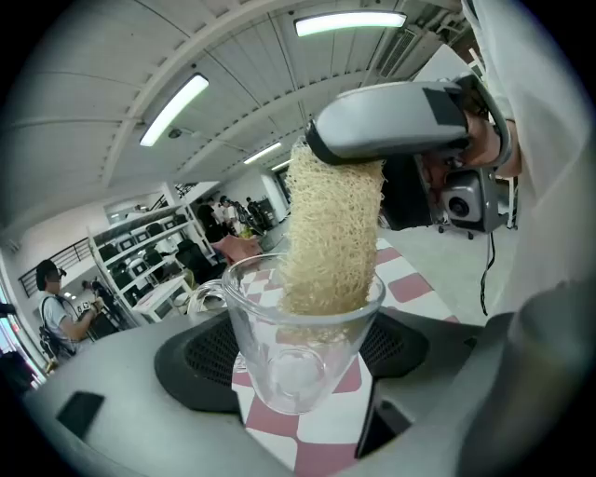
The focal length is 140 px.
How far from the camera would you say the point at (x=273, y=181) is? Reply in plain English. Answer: The depth at the point at (x=273, y=181) is 5.55 m.
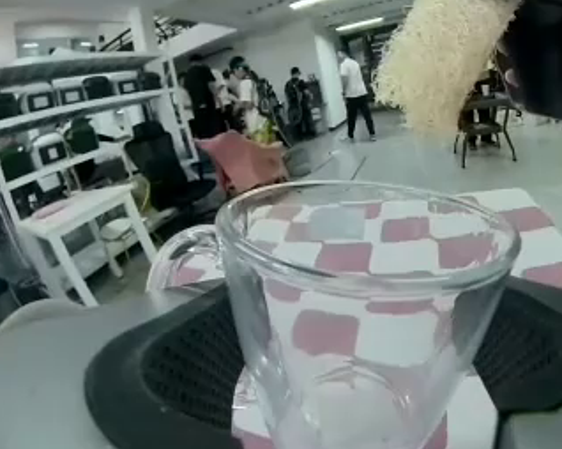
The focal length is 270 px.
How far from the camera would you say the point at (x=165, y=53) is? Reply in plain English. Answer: The depth at the point at (x=165, y=53) is 2.65 m.
